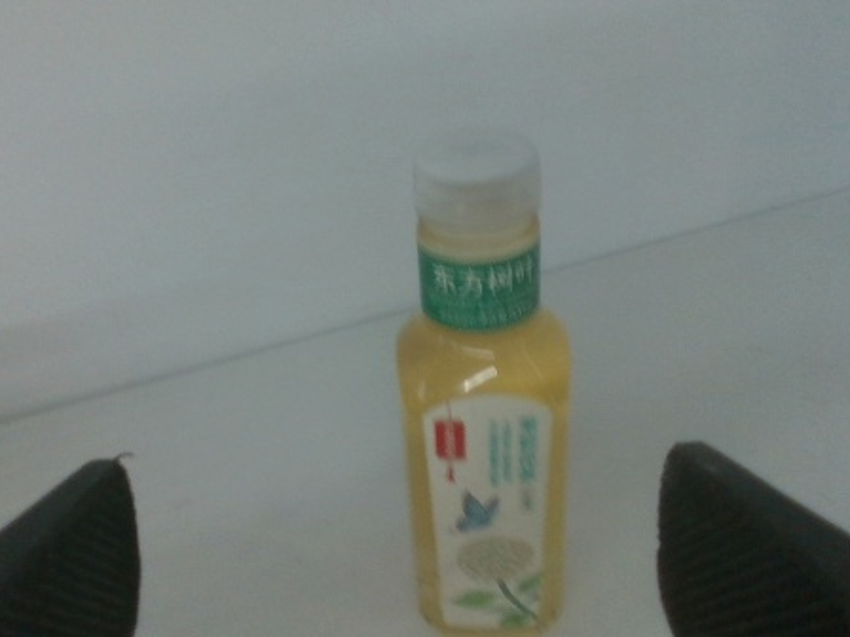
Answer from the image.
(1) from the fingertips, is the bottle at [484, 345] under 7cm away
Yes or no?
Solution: no
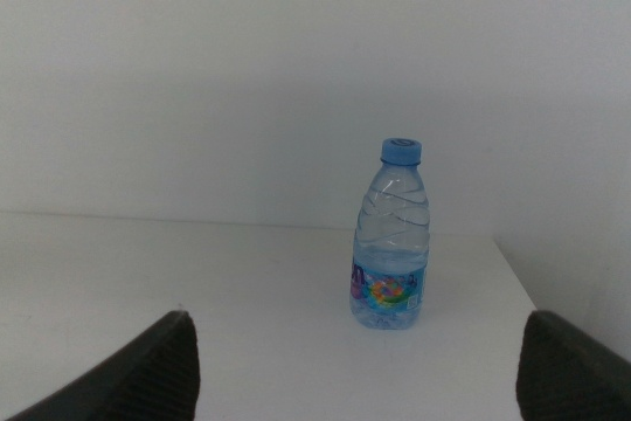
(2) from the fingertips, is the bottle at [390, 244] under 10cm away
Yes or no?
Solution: no
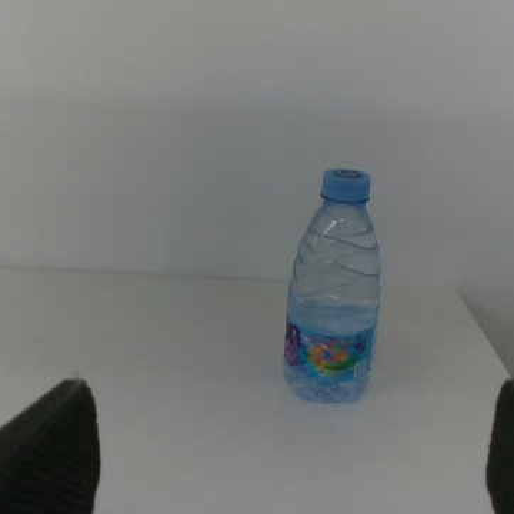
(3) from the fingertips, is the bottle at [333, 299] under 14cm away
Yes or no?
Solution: no
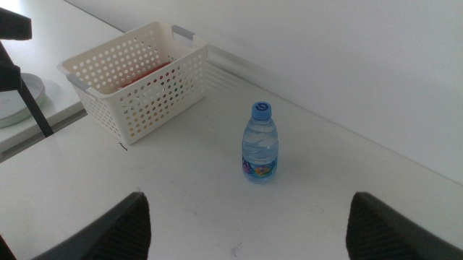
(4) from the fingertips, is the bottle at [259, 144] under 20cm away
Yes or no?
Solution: no
